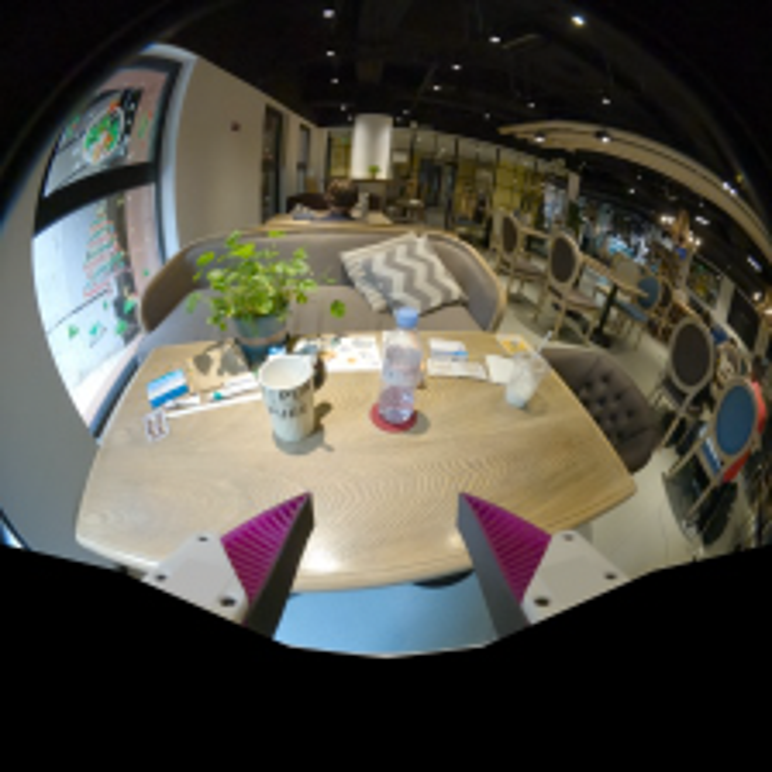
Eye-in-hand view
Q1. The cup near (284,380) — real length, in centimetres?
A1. 14.2

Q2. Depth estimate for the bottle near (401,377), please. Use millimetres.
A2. 497

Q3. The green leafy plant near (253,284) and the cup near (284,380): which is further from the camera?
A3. green leafy plant

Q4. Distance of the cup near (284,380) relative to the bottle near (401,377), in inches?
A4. 7.6

